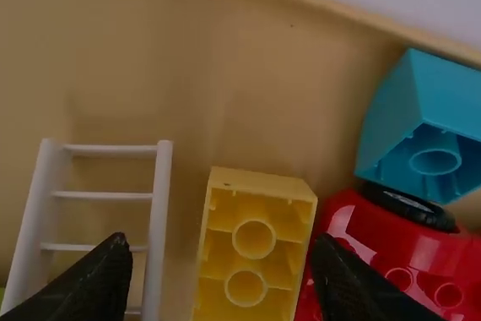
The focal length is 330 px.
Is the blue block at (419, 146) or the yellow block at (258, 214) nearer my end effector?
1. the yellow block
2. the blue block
1.
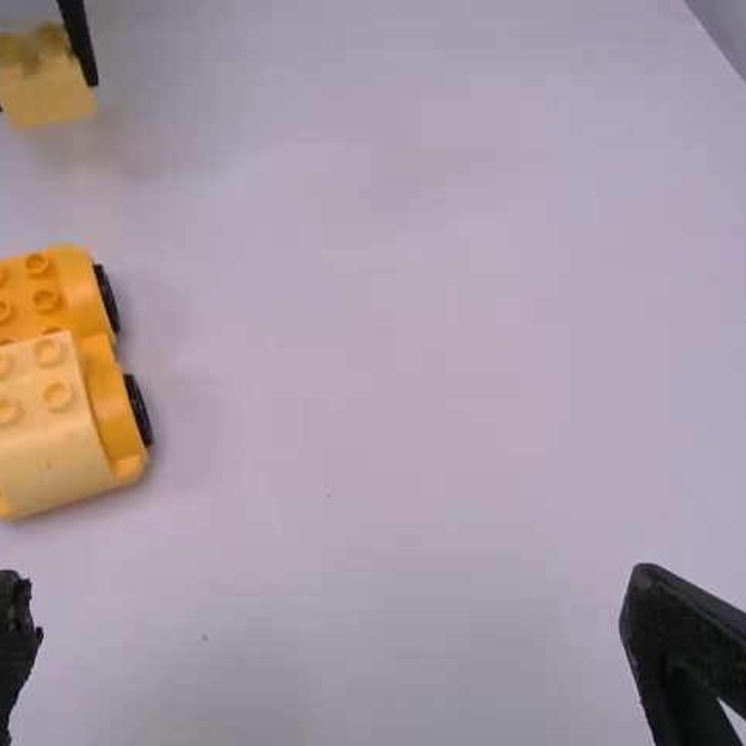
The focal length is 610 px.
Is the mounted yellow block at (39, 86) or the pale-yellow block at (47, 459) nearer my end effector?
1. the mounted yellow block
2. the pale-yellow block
2.
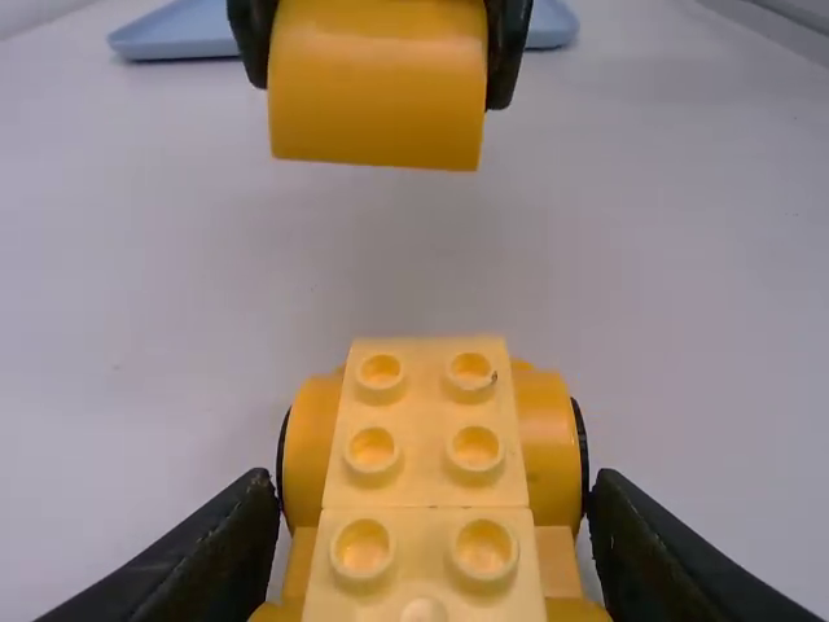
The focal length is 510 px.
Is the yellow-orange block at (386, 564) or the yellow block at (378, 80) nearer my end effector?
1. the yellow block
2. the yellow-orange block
2.
